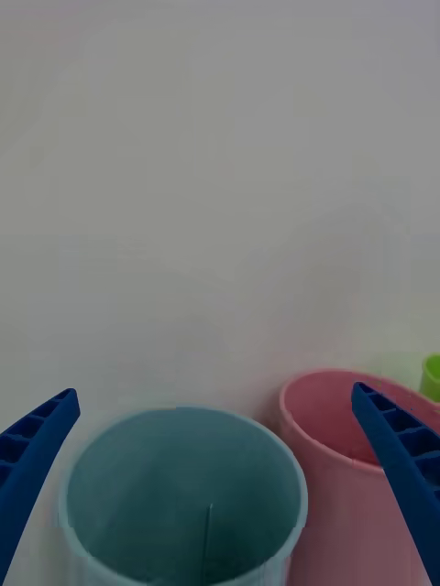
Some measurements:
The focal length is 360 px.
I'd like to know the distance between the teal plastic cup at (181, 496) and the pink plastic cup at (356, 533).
approx. 16 cm

